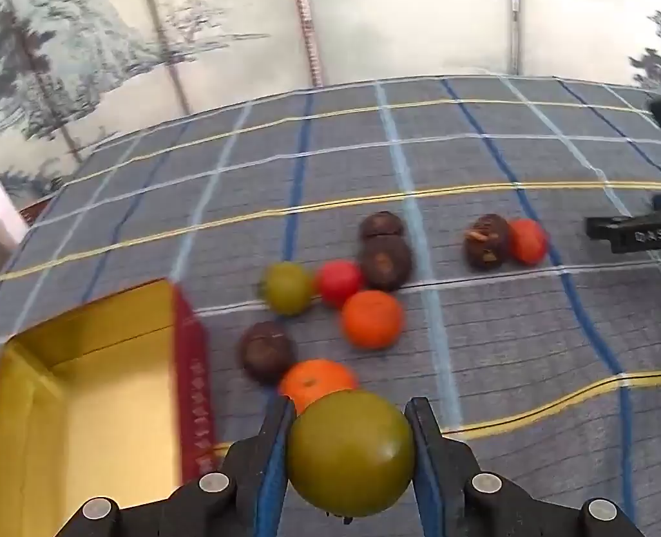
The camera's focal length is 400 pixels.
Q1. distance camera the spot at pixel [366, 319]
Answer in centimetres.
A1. I'd estimate 22.8 cm.

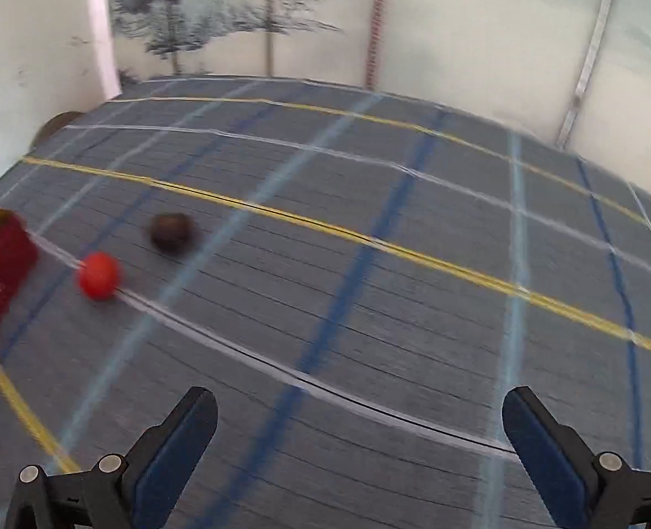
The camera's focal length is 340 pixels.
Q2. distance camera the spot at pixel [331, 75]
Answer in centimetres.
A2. I'd estimate 87.2 cm.

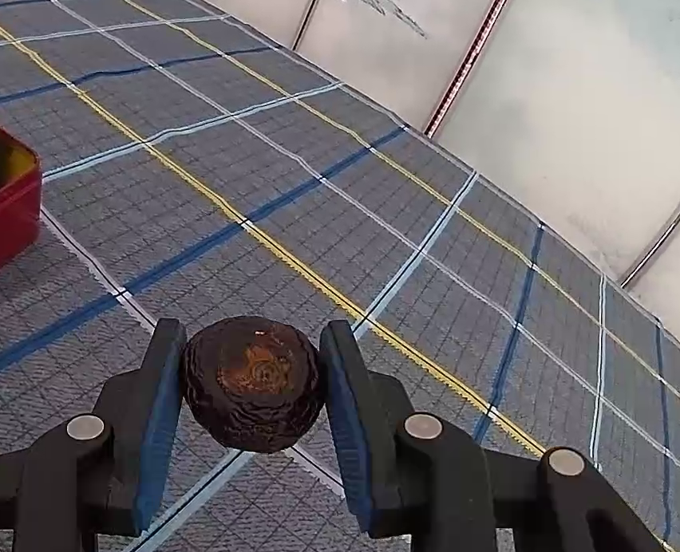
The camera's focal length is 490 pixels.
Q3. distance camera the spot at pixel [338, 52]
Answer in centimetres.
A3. I'd estimate 106.5 cm.

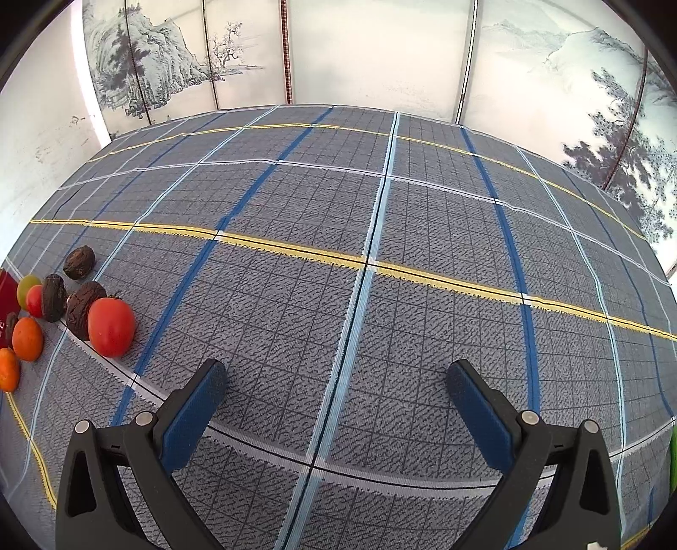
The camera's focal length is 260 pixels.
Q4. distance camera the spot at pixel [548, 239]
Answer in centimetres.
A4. I'd estimate 17.2 cm.

